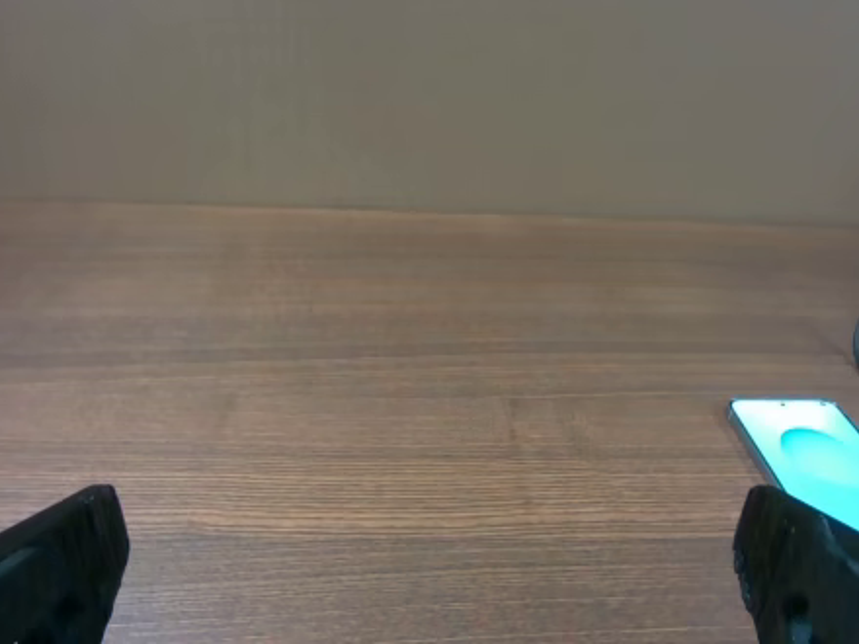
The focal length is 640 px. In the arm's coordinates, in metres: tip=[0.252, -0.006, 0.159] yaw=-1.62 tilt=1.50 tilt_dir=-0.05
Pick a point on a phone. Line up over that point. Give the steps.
Phone: at (838, 479)
Where the gripper would land: below the image
Error right in the image ≈ 0.225 m
Error up in the image ≈ 0.179 m
Image right, in the arm's axes = (cos(yaw), sin(yaw)) = (cos(-1.62), sin(-1.62)) = (-0.049, -0.999)
Image up, in the arm's axes = (-sin(yaw), cos(yaw)) = (0.999, -0.049)
Move = error right · image right + error up · image up = 0.225 · (-0.049, -0.999) + 0.179 · (0.999, -0.049) = (0.168, -0.234) m
Goal = tip + move = (0.252, -0.006) + (0.168, -0.234) = (0.420, -0.240) m
Distance to move = √(0.168² + (-0.234)²) = 0.288 m
Lined up already (within 0.02 m)? 0.288 ≥ 0.02, so no
